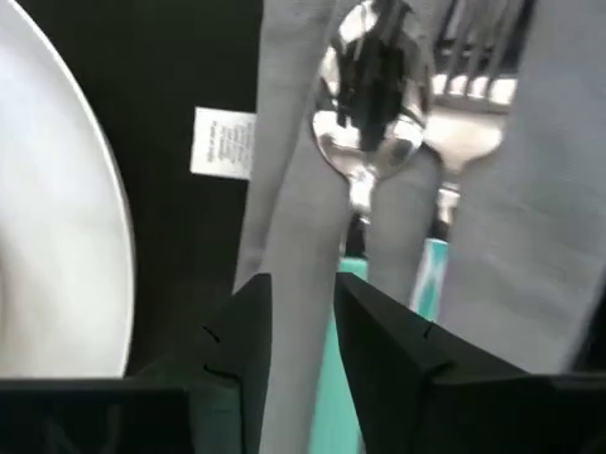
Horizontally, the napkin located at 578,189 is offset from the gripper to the right.
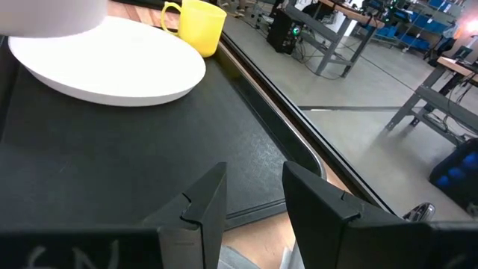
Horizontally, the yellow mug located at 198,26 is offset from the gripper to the left.
